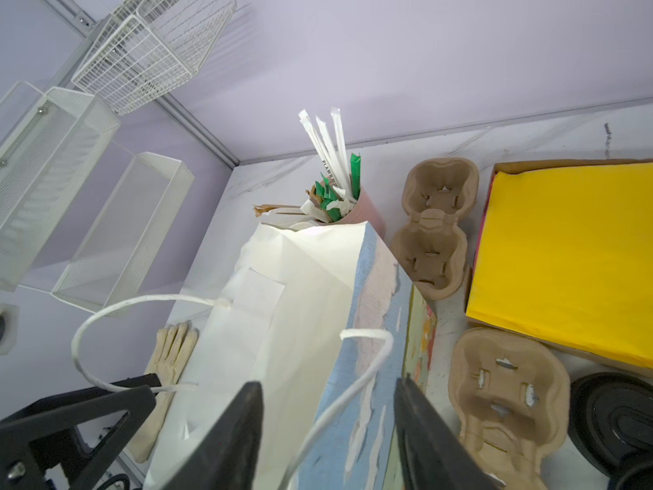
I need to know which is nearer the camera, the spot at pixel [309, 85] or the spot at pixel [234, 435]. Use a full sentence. Of the spot at pixel [309, 85] and the spot at pixel [234, 435], the one in front from the camera's view is the spot at pixel [234, 435].
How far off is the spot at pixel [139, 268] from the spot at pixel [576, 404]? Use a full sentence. The distance of the spot at pixel [576, 404] from the spot at pixel [139, 268] is about 69.8 cm.
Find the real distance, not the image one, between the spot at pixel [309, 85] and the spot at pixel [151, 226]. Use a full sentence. Going straight from the spot at pixel [309, 85] to the spot at pixel [151, 226] covers 41.7 cm.
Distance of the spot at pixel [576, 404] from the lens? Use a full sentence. The z-distance from the camera to the spot at pixel [576, 404] is 28.1 cm.
